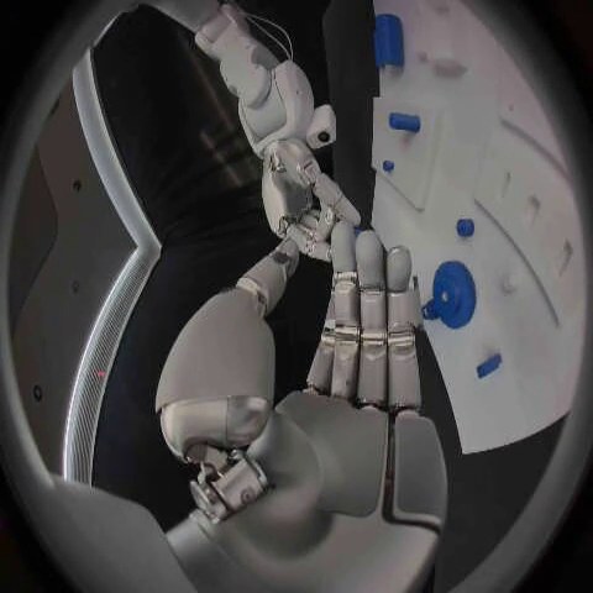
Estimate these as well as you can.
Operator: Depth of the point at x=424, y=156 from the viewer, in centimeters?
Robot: 13.6 cm.
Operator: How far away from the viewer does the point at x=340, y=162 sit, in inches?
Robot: 21.1 in.
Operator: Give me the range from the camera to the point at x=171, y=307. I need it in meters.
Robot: 0.975 m.
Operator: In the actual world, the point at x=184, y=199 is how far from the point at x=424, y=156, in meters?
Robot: 1.720 m.
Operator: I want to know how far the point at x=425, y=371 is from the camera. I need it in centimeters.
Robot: 22.5 cm.
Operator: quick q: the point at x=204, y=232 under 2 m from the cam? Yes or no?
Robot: Yes.
